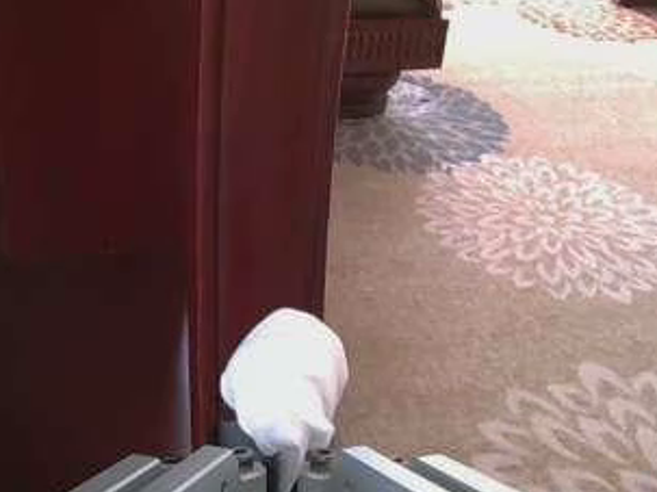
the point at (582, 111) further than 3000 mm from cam No
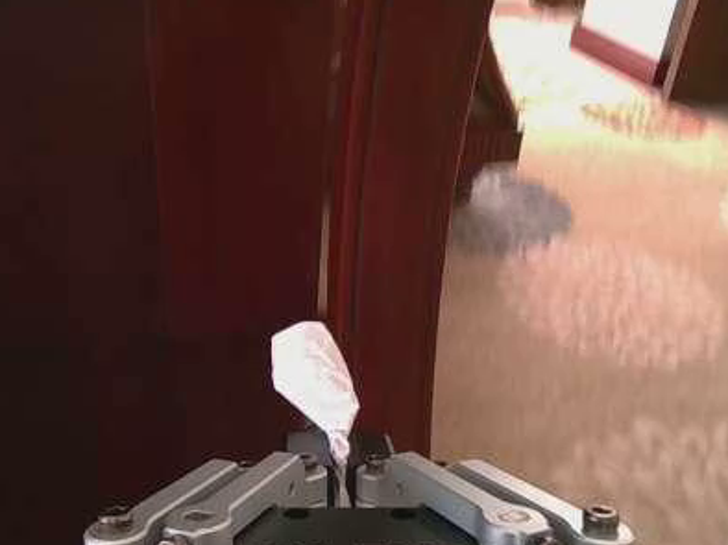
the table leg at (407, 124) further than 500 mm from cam No
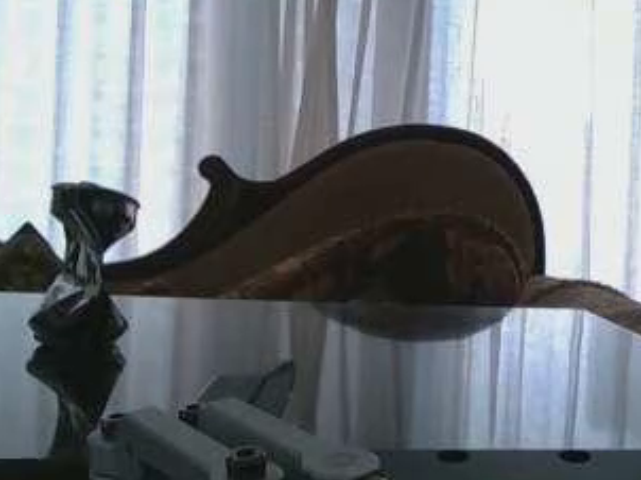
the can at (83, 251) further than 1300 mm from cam No
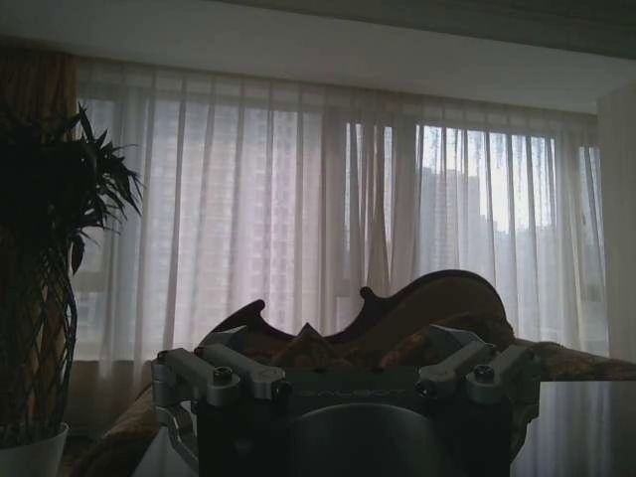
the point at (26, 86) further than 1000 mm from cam Yes
